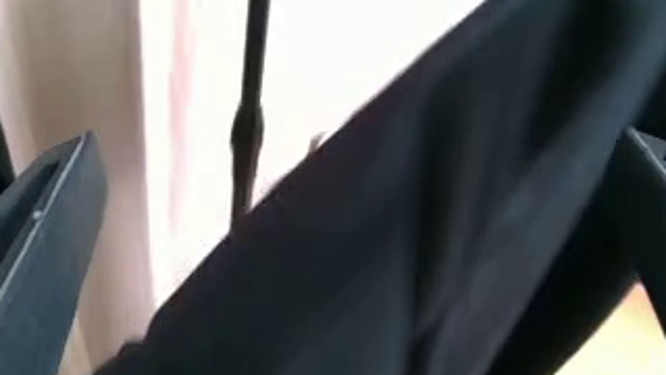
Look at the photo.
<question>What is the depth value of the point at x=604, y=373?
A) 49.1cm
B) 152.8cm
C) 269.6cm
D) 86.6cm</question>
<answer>B)</answer>
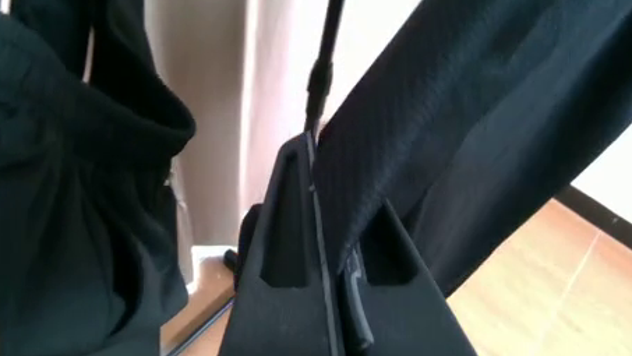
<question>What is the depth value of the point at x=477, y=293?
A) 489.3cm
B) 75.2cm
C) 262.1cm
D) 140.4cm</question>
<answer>D)</answer>
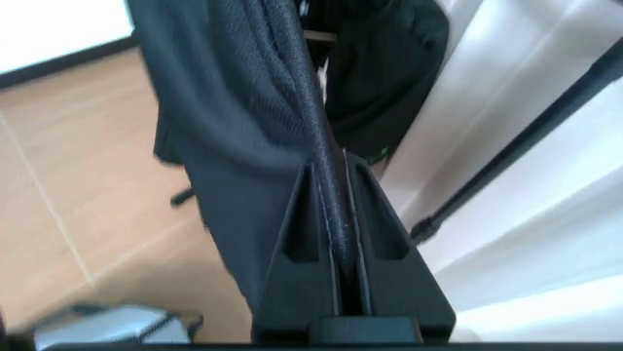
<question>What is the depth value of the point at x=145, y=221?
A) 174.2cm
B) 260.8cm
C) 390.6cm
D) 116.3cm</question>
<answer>D)</answer>
